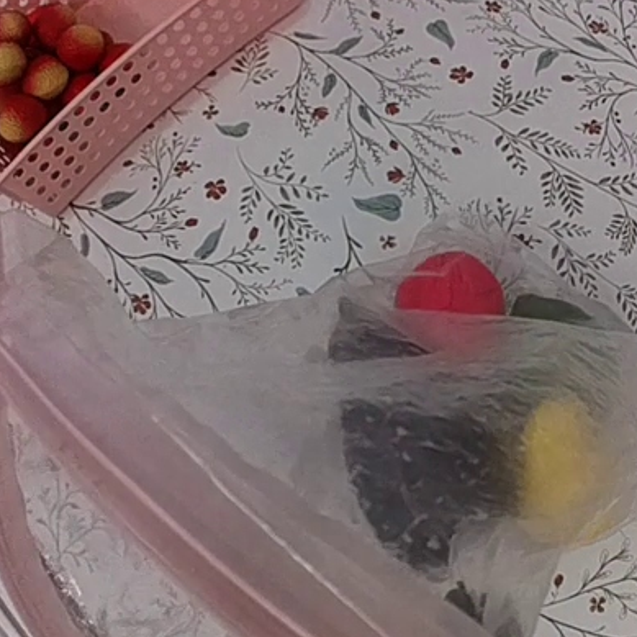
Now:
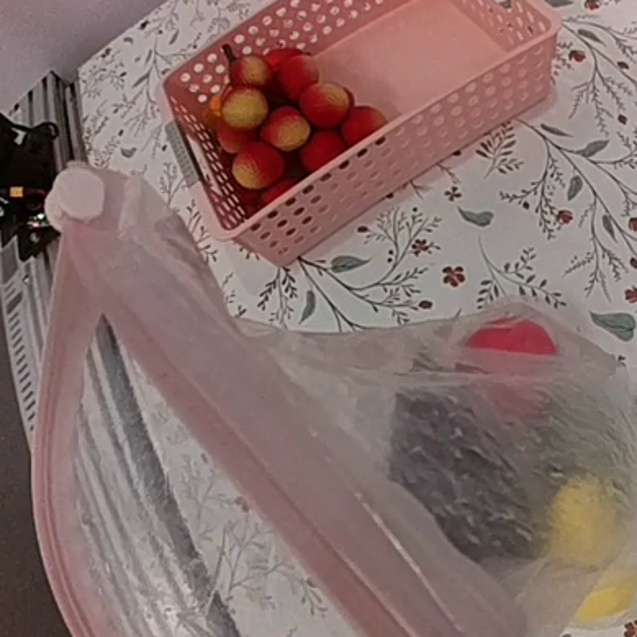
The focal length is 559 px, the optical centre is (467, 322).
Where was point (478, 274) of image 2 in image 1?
[239, 182]
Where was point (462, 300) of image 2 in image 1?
[226, 211]
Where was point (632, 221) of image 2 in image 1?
[389, 106]
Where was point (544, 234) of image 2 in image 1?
[301, 133]
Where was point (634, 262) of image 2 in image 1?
[394, 144]
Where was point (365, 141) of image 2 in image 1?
[112, 68]
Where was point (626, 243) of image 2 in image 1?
[384, 127]
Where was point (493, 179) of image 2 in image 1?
[248, 91]
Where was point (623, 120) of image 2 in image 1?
[376, 16]
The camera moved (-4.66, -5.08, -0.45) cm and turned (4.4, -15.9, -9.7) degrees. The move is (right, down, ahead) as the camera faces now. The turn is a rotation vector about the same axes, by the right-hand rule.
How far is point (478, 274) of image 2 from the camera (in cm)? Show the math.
Same point in image 1: (239, 182)
Lens distortion: too large to triangulate
Depth by eye: about 40.4 cm
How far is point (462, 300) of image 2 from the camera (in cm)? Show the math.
Same point in image 1: (226, 211)
Lens distortion: too large to triangulate
Depth by eye: about 40.0 cm
